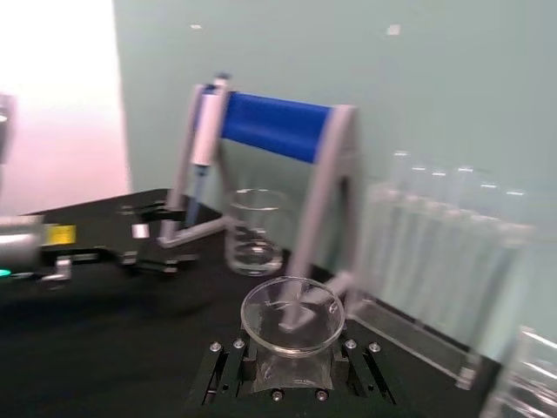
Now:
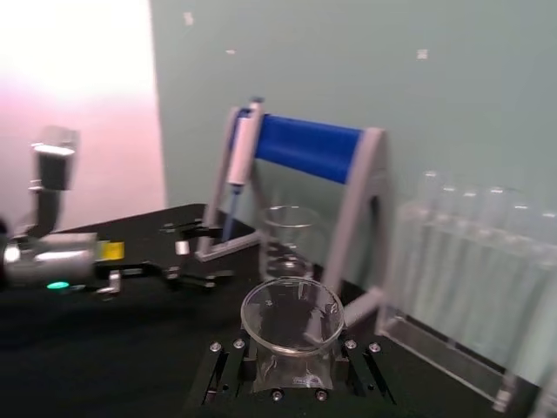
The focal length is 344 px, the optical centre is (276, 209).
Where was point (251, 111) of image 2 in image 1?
[216, 87]
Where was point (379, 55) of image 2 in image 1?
[350, 31]
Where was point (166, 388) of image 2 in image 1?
[124, 381]
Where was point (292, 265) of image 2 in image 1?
[261, 250]
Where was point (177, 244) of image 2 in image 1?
[135, 227]
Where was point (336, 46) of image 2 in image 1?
[306, 21]
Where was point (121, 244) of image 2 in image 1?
[72, 227]
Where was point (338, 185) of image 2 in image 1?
[306, 165]
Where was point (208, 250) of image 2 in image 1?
[172, 235]
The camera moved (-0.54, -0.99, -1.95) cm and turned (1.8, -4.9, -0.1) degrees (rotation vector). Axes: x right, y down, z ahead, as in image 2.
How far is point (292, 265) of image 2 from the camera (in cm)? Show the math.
Match in image 1: (261, 250)
Lens distortion: small
Without the rotation = (261, 250) rotated by (-1.8, 4.9, 0.1) degrees = (290, 261)
Disparity in y = 261 − 265 = -4 px, too small to triangulate
Estimated depth ≈ 54.3 cm
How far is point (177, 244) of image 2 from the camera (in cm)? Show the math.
Match in image 1: (135, 227)
Lens distortion: small
Without the rotation = (135, 227) rotated by (-1.8, 4.9, 0.1) degrees = (168, 237)
Disparity in x = 168 − 177 = -9 px, too small to triangulate
Estimated depth ≈ 40.5 cm
